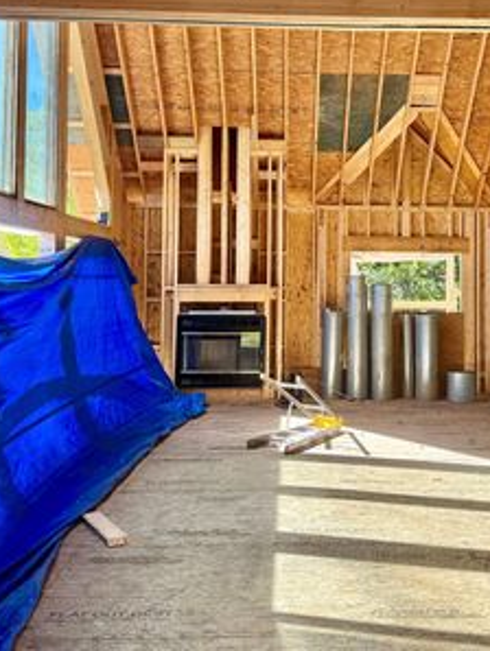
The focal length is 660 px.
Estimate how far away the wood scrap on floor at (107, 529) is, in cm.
397.7
